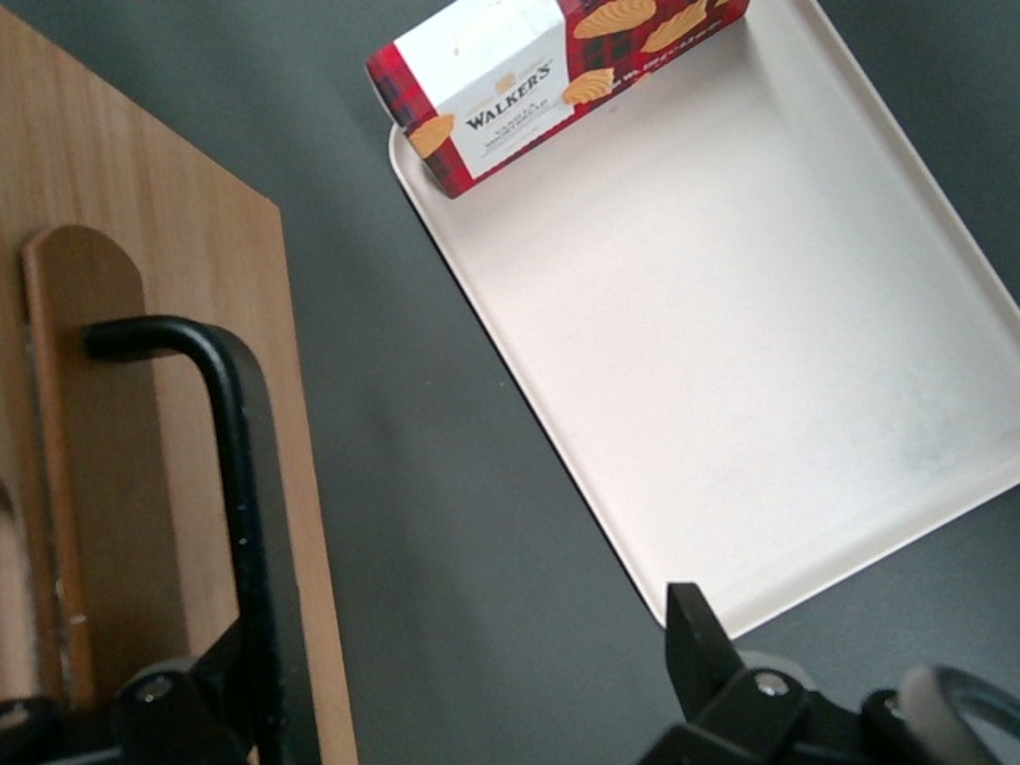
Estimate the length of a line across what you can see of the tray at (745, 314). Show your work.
Actual size ≈ 31.9 cm
Opposite edges: (621, 95), (887, 552)
Size in pixels = √((887 - 621)² + (552 - 95)²) = 529 px
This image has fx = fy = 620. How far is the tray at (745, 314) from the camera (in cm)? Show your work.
Distance = focal length × actual size / size in pixels = 620 × 31.9 / 529 = 37.4 cm
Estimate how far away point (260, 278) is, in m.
0.246
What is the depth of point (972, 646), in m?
0.355
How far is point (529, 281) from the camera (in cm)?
38.4
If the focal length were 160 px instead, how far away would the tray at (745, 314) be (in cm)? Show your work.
Distance = focal length × actual size / size in pixels = 160 × 31.9 / 529 = 9.6 cm
